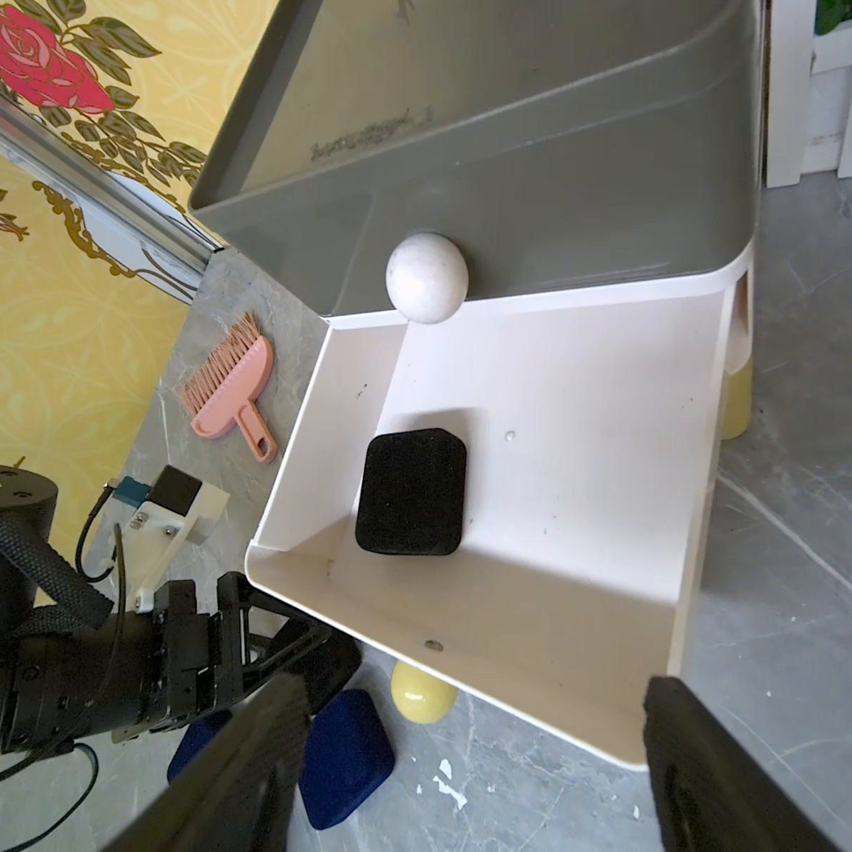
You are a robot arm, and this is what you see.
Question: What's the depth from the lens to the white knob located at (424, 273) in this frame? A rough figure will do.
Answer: 6 in

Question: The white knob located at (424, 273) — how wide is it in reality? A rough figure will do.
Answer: 1 in

